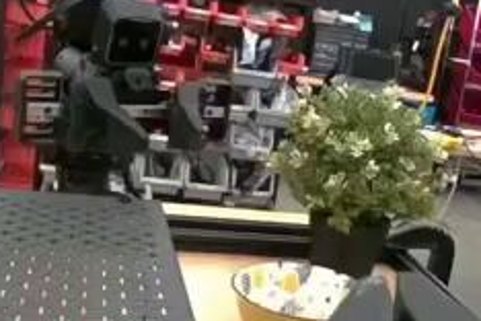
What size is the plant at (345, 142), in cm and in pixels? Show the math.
Physical span ≈ 16.3 cm
Edge pixels: (304, 97), (413, 217)
Apparent span = √((413 - 304)² + (217 - 97)²) = 162 px
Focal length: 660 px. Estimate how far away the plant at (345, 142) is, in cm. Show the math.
Distance = focal length × physical span / apparent span = 660 × 16.3 / 162 = 66.4 cm
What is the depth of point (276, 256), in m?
0.775
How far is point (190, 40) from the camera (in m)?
2.282
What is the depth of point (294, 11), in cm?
234.5
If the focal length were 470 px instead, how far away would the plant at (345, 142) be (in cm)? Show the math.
Distance = focal length × physical span / apparent span = 470 × 16.3 / 162 = 47.3 cm
